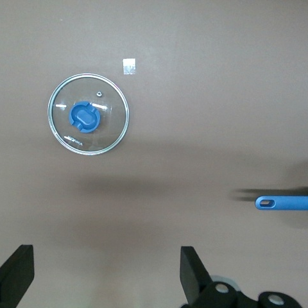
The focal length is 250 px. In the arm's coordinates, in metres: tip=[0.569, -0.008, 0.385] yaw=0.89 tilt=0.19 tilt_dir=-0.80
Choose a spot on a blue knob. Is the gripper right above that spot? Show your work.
Blue knob: pixel (88, 113)
Going straight down, the gripper lands at: (123, 136)
Gap right in the image ≈ -0.063 m
Gap up in the image ≈ 0.054 m
Image right, in the arm's axes = (cos(yaw), sin(yaw)) = (cos(0.89), sin(0.89)) = (0.629, 0.777)
Image up, in the arm's axes = (-sin(yaw), cos(yaw)) = (-0.777, 0.629)
Move = gap right × image right + gap up × image up = -0.063 × (0.629, 0.777) + 0.054 × (-0.777, 0.629) = (-0.082, -0.015) m
Target = tip + move = (0.569, -0.008) + (-0.082, -0.015) = (0.487, -0.023) m
Length of the move = √((-0.082)² + (-0.015)²) = 0.083 m
Lined up (within 0.02 m)? 0.083 ≥ 0.02, so no
